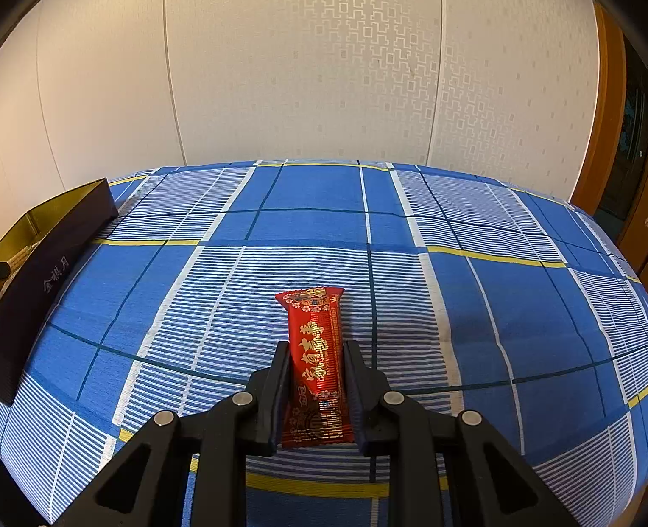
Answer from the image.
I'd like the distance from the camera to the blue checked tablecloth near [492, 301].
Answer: 5.7 inches
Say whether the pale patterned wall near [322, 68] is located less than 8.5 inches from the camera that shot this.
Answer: No
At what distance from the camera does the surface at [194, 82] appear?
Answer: 11.0 inches
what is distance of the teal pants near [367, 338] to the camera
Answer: Teal pants not found
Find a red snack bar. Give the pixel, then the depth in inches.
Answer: [316, 357], 4.1 inches
